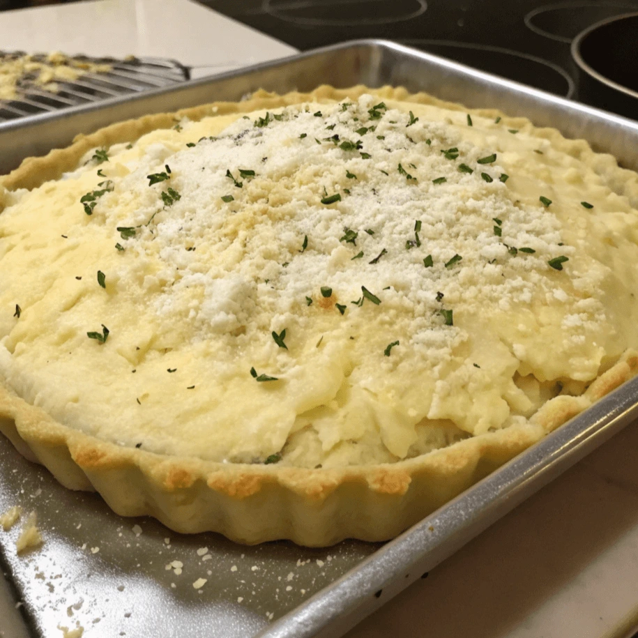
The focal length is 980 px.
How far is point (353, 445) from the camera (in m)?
0.468
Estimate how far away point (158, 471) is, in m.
0.453
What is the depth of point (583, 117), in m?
0.655
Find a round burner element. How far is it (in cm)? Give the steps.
Location: (502, 63)
Endpoints: (399, 40), (573, 83)
Span in the image = sqrt((573 - 399)^2 + (83 - 40)^2) = 179 px
Actual span ≈ 15.4 cm
Distance from the camera = focal length * actual span / span in the image = 980 * 15.4 / 179 = 84.3 cm
